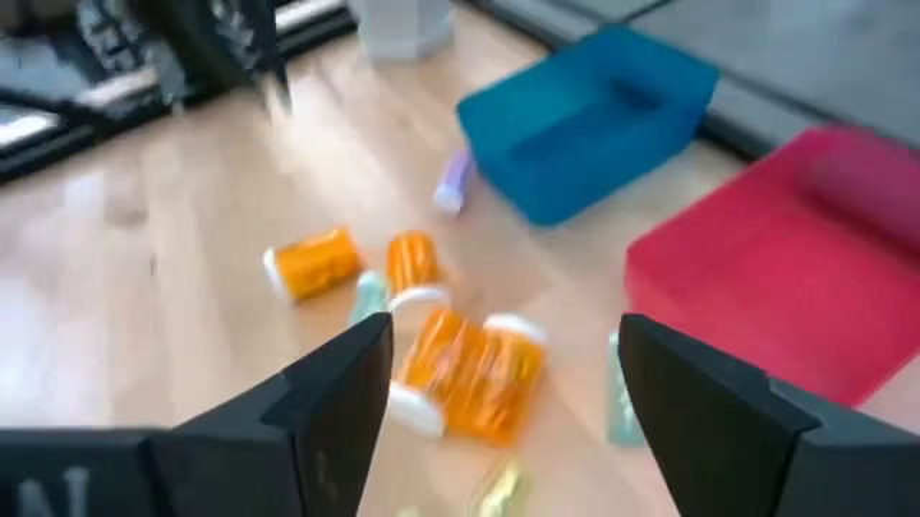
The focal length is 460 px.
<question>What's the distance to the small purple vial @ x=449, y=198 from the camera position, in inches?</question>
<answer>I'd say 16.0 in.</answer>
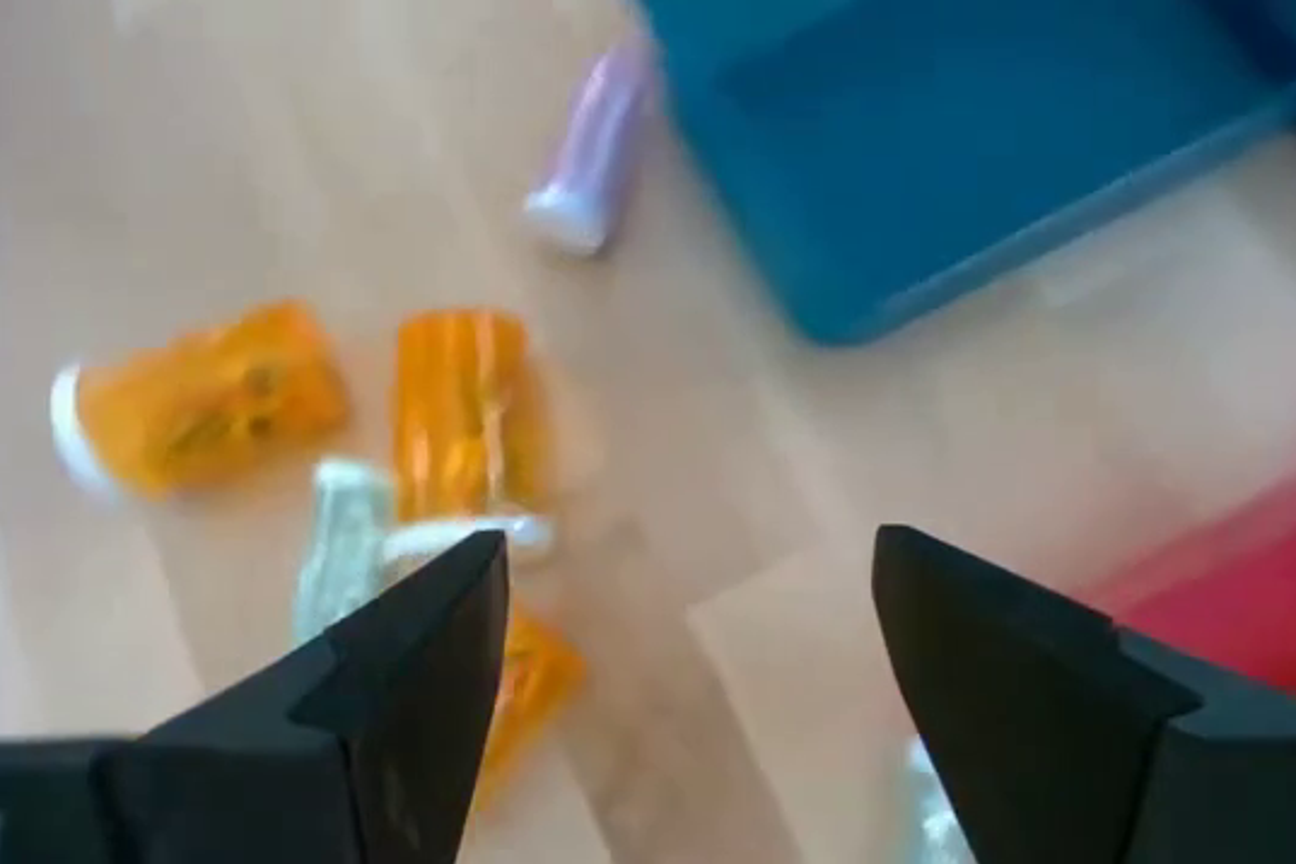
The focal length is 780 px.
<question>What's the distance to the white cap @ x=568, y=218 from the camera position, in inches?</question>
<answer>I'd say 9.8 in.</answer>
